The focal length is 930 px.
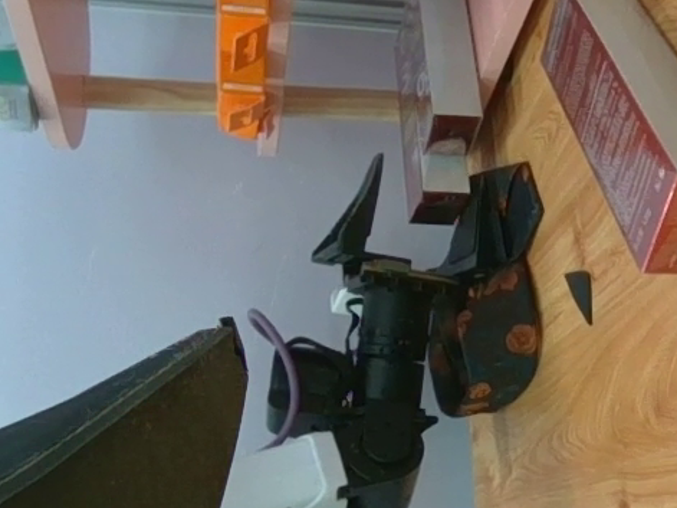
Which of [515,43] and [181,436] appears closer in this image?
[181,436]

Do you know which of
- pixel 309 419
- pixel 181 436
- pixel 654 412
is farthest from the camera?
pixel 309 419

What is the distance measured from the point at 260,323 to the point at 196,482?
0.706m

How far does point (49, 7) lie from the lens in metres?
0.714

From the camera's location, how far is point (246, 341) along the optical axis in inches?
36.45

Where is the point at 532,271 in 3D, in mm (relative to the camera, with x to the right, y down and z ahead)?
(146, 13, 678)

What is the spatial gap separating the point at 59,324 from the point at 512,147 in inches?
18.20

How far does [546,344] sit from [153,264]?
44.6cm

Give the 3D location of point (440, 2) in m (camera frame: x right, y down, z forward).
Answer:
(0.086, -0.208, 0.765)

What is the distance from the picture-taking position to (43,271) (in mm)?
937

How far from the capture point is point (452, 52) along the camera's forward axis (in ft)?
2.420

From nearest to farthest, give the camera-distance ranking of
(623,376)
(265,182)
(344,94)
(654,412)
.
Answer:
(654,412) < (623,376) < (344,94) < (265,182)

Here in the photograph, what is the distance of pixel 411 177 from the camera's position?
795 millimetres

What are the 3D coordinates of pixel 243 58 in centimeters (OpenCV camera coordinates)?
(-5.9, -13.0, 63.9)

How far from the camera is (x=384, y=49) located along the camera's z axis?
3.394 feet

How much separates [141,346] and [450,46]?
16.36 inches

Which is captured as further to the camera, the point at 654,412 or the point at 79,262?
the point at 79,262

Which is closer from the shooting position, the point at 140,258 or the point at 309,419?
the point at 309,419

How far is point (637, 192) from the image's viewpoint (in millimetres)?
402

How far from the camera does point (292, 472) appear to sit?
0.667m

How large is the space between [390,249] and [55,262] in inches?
12.56

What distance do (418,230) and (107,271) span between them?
0.306m

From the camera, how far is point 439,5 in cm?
76.3
